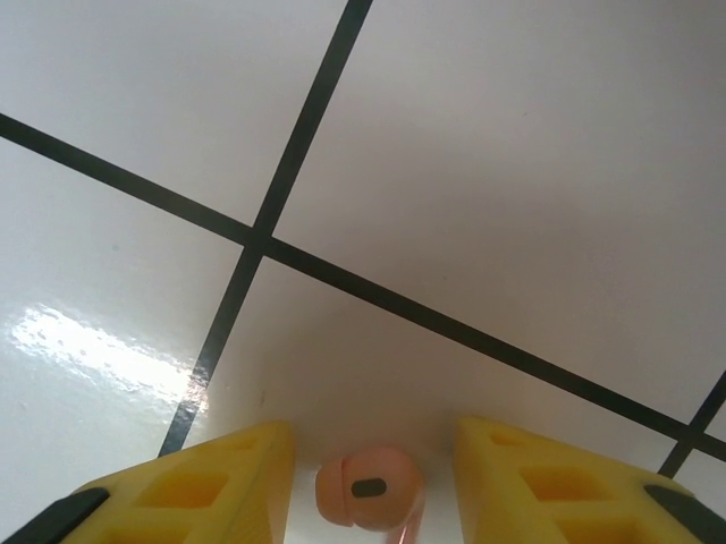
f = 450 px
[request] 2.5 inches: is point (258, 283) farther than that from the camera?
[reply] yes
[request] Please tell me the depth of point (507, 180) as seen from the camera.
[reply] The z-distance from the camera to point (507, 180) is 3.3 inches.
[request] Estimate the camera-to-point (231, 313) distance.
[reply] From the viewpoint of this photo, point (231, 313) is 3.5 inches away.
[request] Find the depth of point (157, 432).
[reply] The estimated depth of point (157, 432) from the camera is 3.7 inches.
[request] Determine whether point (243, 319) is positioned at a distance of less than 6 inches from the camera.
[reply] yes
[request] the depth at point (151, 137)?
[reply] The depth of point (151, 137) is 3.2 inches.
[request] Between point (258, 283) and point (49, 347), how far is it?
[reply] Taking depth into account, point (49, 347) and point (258, 283) are 1.8 inches apart.
